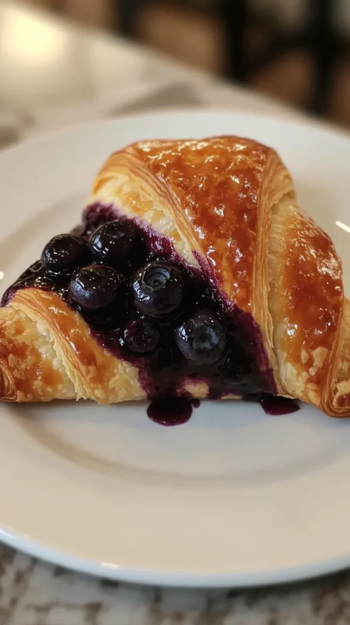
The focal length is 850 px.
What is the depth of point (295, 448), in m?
0.253
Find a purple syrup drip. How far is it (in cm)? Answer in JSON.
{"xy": [171, 411], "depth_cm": 26.9}
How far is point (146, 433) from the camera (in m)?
0.261
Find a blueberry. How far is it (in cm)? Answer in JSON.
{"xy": [201, 337], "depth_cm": 25.6}
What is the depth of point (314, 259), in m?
0.271
